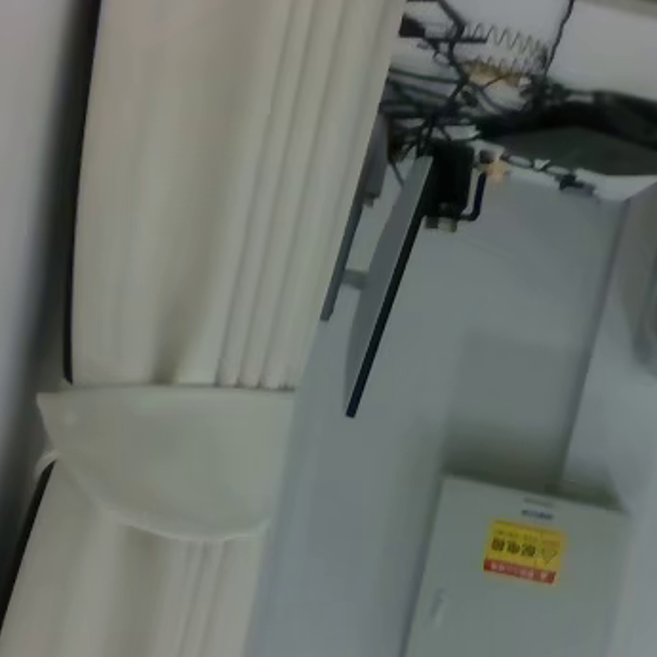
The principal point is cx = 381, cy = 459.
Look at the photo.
Tell me the x, y and z of the yellow label as seen from the camera, in cm, with x forward, y right, z down. 285.4, 34.2, 23.1
